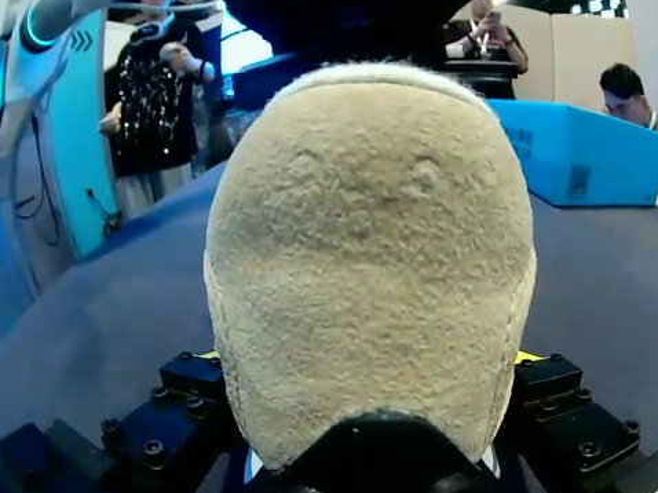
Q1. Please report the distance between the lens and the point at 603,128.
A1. about 0.234 meters

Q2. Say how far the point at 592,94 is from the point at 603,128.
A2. about 2.157 meters

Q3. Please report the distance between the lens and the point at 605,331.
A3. about 0.116 meters

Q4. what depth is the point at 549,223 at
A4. about 0.259 meters

